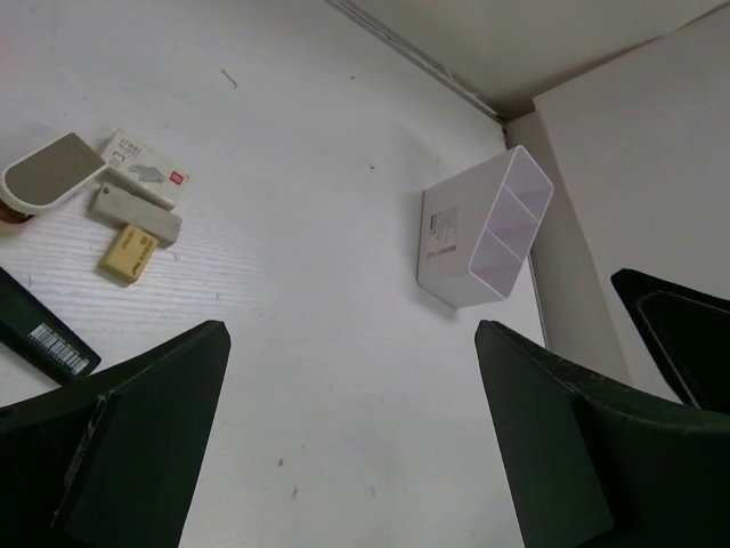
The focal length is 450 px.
Quick one: lateral offset from the jaws to the yellow eraser at pixel 126,262? Answer in a sentence.
Answer: The sideways correction needed to align the end effector with the yellow eraser at pixel 126,262 is 14.6 centimetres left.
In a straight line, how far is the grey eraser at pixel 115,206 from the fingertips? Answer in a sentence.
Answer: The distance from the fingertips to the grey eraser at pixel 115,206 is 21.4 centimetres.
Looking down the gripper's axis, how far ahead of the tips is the white compartmented container at pixel 483,216? Answer in a sentence.
Answer: The fingertips would draw level with the white compartmented container at pixel 483,216 after a forward move of 28.4 centimetres.
